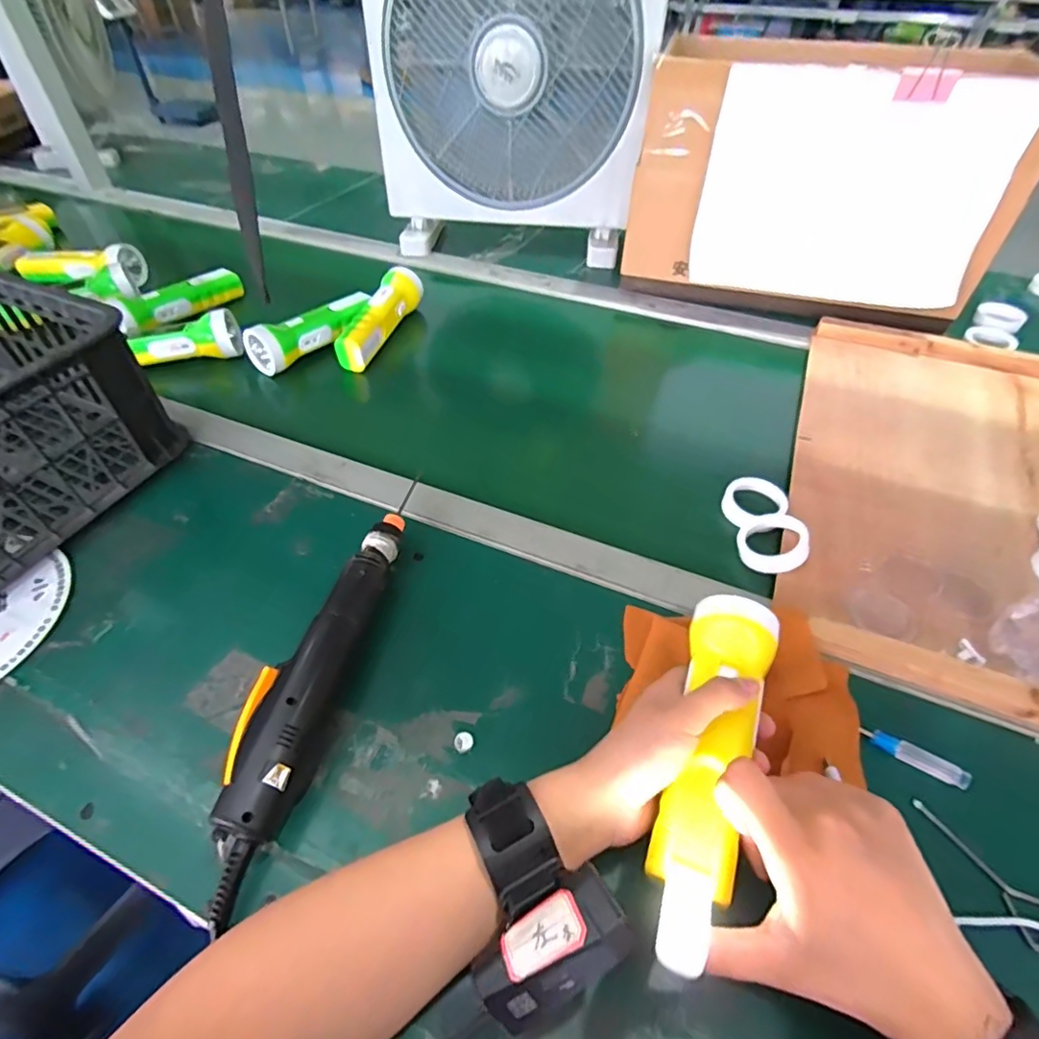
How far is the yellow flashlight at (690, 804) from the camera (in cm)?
30.7
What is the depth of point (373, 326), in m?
0.683
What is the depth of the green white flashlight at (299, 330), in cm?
68.5
